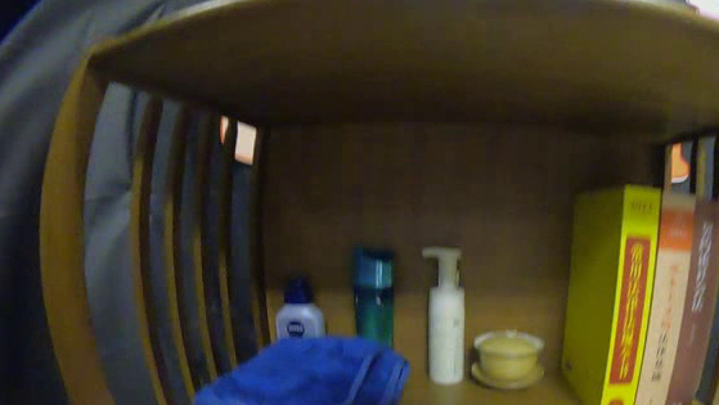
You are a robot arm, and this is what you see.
Input: Camera distance of the surface at column 553, row 41?
A) 10.7 in
B) 2.5 in
C) 5.2 in
Output: A
Input: How far away from the viewer does the surface at column 672, row 111 sit?
A) 8.1 in
B) 13.7 in
C) 23.0 in
Output: B
Input: what depth is the surface at column 372, row 388 at
A) 13.4 in
B) 18.9 in
C) 26.7 in
Output: A
Input: I need the depth offset of the surface at column 495, row 174 relative to the surface at column 430, row 387, please.
A) 6.6 in
B) 1.4 in
C) 3.1 in
D) 14.3 in
Output: C
Input: How far off is the surface at column 508, row 282 from whoever took this picture?
A) 36.3 in
B) 20.1 in
Output: B
Input: From the camera, how far is the surface at column 219, row 265?
A) 56.9 in
B) 100.2 in
C) 32.3 in
D) 18.4 in
Output: D
Input: Say how far the surface at column 495, row 174 is from the surface at column 672, row 111.
A) 17.6 in
B) 9.4 in
Output: B
